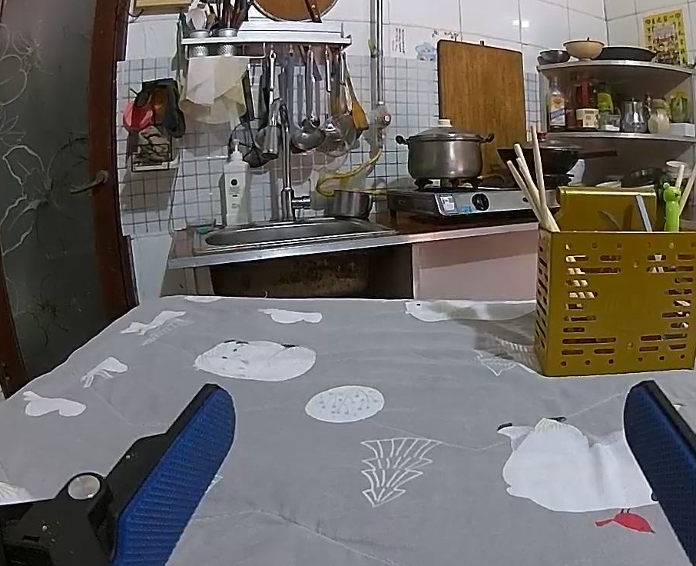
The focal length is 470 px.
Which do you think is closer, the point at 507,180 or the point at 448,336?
the point at 448,336

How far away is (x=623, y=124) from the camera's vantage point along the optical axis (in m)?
1.722

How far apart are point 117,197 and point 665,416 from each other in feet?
5.521

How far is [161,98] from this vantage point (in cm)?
137.4

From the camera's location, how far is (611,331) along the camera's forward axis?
366 mm

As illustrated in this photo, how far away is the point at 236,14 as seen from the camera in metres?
1.407

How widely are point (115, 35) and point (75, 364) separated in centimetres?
140.9

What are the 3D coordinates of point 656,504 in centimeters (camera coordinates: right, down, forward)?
(16.6, 13.0, 20.4)

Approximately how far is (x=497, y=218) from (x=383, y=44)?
2.732ft

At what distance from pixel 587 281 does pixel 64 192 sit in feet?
5.366

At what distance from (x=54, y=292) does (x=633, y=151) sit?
2539 mm

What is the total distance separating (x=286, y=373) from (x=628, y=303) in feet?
1.020

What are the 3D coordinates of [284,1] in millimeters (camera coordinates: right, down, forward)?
(-264, -996, 1484)

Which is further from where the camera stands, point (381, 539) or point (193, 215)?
point (193, 215)

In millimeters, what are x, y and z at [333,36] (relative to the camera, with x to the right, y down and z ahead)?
(-75, -860, 1518)

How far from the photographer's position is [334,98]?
1.601 metres

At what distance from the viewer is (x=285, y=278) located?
121.1cm

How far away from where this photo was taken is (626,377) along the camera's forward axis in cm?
35.7

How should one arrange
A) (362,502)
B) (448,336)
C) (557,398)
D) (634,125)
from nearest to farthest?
1. (362,502)
2. (557,398)
3. (448,336)
4. (634,125)

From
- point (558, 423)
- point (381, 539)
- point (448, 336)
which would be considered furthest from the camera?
point (448, 336)

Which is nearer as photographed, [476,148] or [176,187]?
[476,148]

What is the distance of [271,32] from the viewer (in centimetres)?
145.3

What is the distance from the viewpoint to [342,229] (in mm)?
1353
